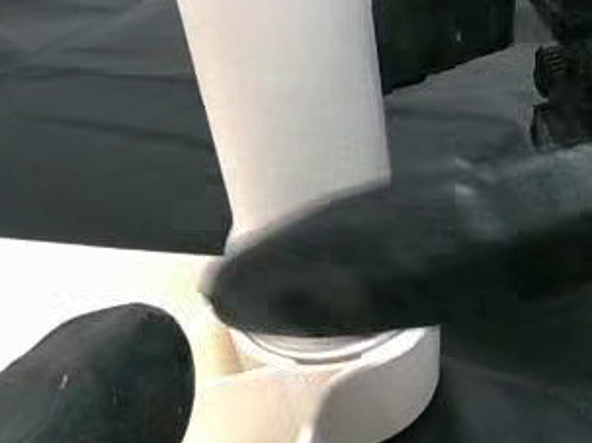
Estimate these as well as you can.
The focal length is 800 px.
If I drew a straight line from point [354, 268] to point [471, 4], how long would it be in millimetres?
Approx. 87 millimetres.
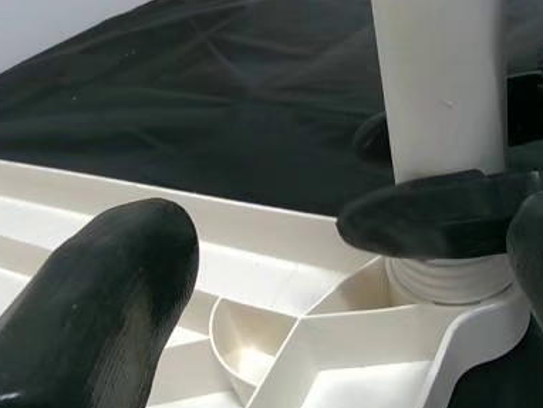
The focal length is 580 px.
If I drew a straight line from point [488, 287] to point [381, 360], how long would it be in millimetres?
Approx. 49 millimetres.
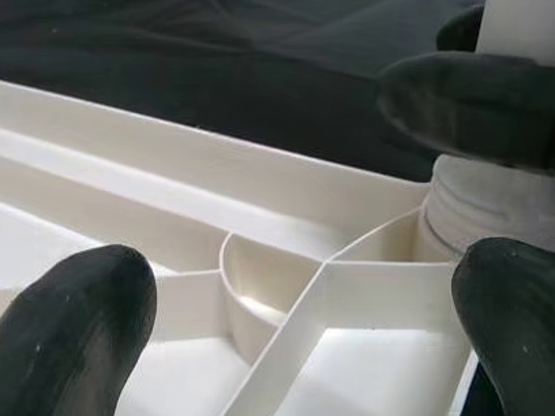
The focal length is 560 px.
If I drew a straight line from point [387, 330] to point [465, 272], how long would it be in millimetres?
Approx. 91 millimetres.
